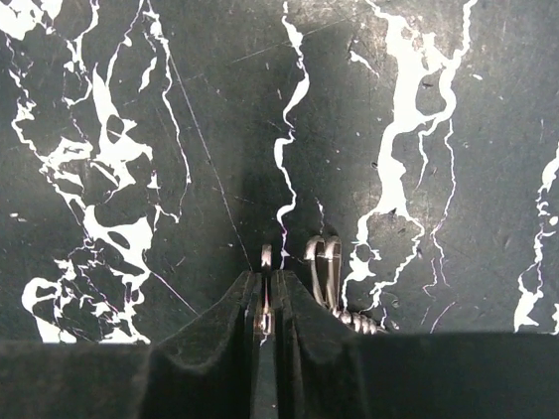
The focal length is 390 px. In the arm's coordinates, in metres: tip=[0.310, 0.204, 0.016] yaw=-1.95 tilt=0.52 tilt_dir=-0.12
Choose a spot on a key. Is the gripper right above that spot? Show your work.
Key: pixel (266, 255)
Where the gripper would land: (255, 268)
Gap right in the image ≈ 0.004 m
Gap up in the image ≈ 0.005 m
Image right, in the arm's axes = (cos(yaw), sin(yaw)) = (cos(-1.95), sin(-1.95)) = (-0.370, -0.929)
Image up, in the arm's axes = (-sin(yaw), cos(yaw)) = (0.929, -0.370)
Move = gap right × image right + gap up × image up = 0.004 × (-0.370, -0.929) + 0.005 × (0.929, -0.370) = (0.003, -0.006) m
New position = tip + move = (0.310, 0.204) + (0.003, -0.006) = (0.313, 0.198) m
Length of the move = √(0.003² + (-0.006)²) = 0.007 m
Lined up (within 0.02 m)? 0.007 < 0.02, so yes
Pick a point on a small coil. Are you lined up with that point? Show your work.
Small coil: pixel (323, 267)
Where the gripper would land: (255, 268)
Gap right in the image ≈ 0.025 m
Gap up in the image ≈ 0.001 m
Image right, in the arm's axes = (cos(yaw), sin(yaw)) = (cos(-1.95), sin(-1.95)) = (-0.370, -0.929)
Image up, in the arm's axes = (-sin(yaw), cos(yaw)) = (0.929, -0.370)
Move = gap right × image right + gap up × image up = 0.025 × (-0.370, -0.929) + 0.001 × (0.929, -0.370) = (-0.008, -0.024) m
New position = tip + move = (0.310, 0.204) + (-0.008, -0.024) = (0.302, 0.180) m
Length of the move = √((-0.008)² + (-0.024)²) = 0.025 m
Lined up (within 0.02 m)? 0.025 ≥ 0.02, so no
